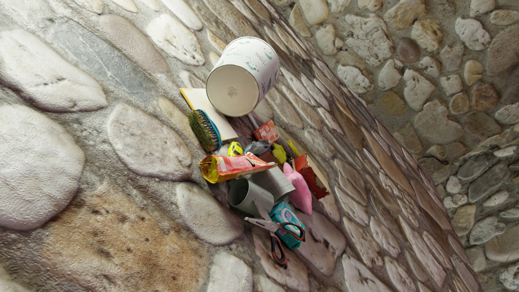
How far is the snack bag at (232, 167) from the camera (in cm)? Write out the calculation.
Opposite edges: (205, 179), (274, 162)
Real size ≈ 20.0 cm
Size in pixels = √((274 − 205)² + (179 − 162)²) = 71 px
Focal length ≈ 370 px
Distance from the camera = focal length × real size ÷ size in pixels = 370 × 20.0 ÷ 71 = 104.2 cm
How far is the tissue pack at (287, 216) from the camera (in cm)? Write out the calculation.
Opposite edges: (272, 208), (301, 243)
Real size ≈ 13.6 cm
Size in pixels = √((301 − 272)² + (243 − 208)²) = 45 px
Distance from the camera = focal length × real size ÷ size in pixels = 370 × 13.6 ÷ 45 = 111.8 cm
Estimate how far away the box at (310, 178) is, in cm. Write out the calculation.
Opposite edges: (297, 157), (326, 196)
Real size ≈ 17.4 cm
Size in pixels = √((326 − 297)² + (196 − 157)²) = 49 px
Distance from the camera = focal length × real size ÷ size in pixels = 370 × 17.4 ÷ 49 = 131.4 cm
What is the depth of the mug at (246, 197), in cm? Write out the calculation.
Opposite edges: (230, 187), (270, 210)
Real size ≈ 13.2 cm
Size in pixels = √((270 − 230)² + (210 − 187)²) = 46 px
Distance from the camera = focal length × real size ÷ size in pixels = 370 × 13.2 ÷ 46 = 106.2 cm
